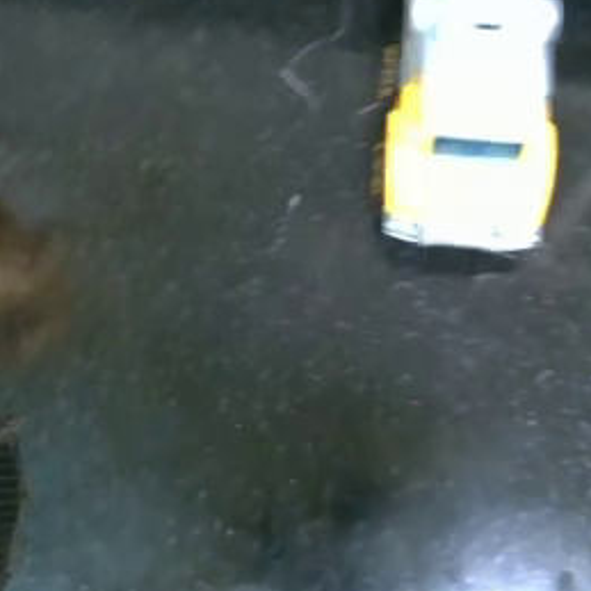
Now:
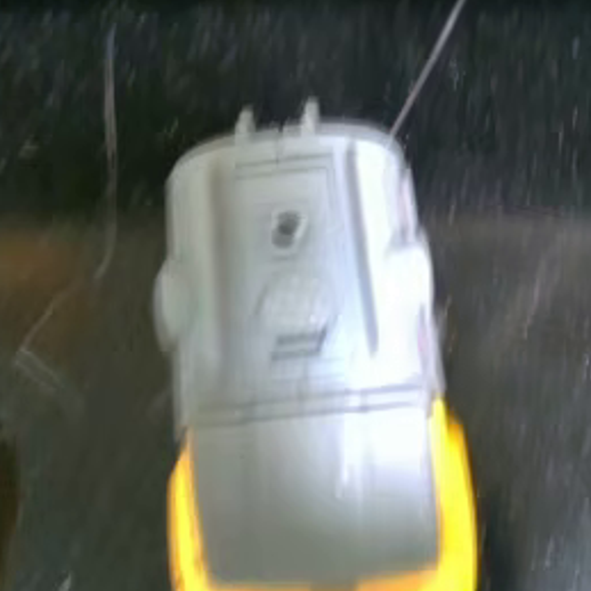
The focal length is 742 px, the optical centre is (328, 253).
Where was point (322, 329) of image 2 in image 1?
[499, 25]
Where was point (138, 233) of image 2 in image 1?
[362, 20]
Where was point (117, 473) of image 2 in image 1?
[334, 145]
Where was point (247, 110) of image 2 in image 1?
out of view
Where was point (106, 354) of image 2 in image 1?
[335, 82]
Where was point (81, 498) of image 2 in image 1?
[311, 154]
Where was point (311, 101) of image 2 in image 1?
out of view
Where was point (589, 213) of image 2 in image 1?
out of view
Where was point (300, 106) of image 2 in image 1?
out of view
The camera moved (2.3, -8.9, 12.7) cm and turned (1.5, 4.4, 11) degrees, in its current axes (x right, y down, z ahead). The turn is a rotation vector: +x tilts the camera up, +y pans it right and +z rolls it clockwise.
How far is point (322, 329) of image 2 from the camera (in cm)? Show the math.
Same point in image 1: (499, 25)
Lens distortion: small
Without the rotation = (499, 25) rotated by (-1.5, -4.4, -11) degrees = (396, 26)
Disparity in y = 26 − 329 = -303 px
Pixels from centre = 26 − 253 = -227 px
Depth = (focal length × move down − pixels from centre × move ahead) / disparity = (742 × (-8.9) − (-227) × 12.7) / (-303) = (-6603.8 − (-2882.9)) / (-303) = -3720.9 / (-303) = 12.3 cm
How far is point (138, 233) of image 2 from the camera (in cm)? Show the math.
Same point in image 1: (362, 20)
Lens distortion: small
Without the rotation = (362, 20) rotated by (-1.5, -4.4, -11) degrees = (262, 44)
Disparity in y = 44 − 233 = -189 px
Pixels from centre = 44 − 253 = -209 px
Depth = (focal length × move down − pixels from centre × move ahead) / disparity = (742 × (-8.9) − (-209) × 12.7) / (-189) = (-6603.8 − (-2654.3)) / (-189) = -3949.5 / (-189) = 20.9 cm
